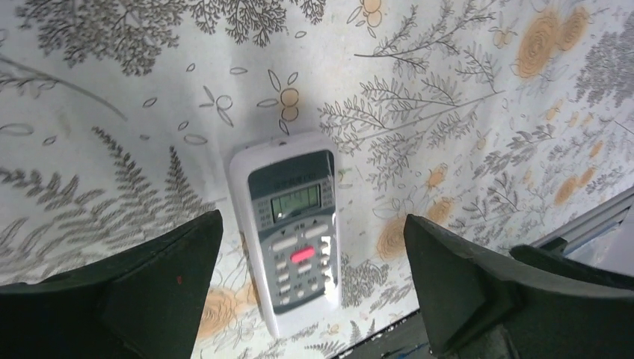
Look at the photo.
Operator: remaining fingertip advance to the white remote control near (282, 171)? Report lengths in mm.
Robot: 20 millimetres.
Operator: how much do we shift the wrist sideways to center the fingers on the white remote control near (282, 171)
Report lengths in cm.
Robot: Left 1.5 centimetres.
